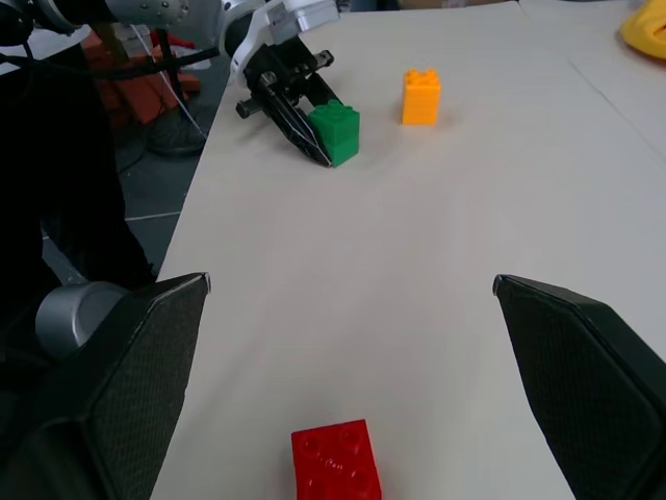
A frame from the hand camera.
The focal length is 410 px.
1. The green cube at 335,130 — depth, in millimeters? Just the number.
319
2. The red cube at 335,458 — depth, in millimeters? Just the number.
151
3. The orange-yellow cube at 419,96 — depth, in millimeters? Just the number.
358
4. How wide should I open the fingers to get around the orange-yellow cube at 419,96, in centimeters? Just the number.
3.2
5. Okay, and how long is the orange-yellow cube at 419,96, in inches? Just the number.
1.8
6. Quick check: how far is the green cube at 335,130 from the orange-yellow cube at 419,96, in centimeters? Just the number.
9.4
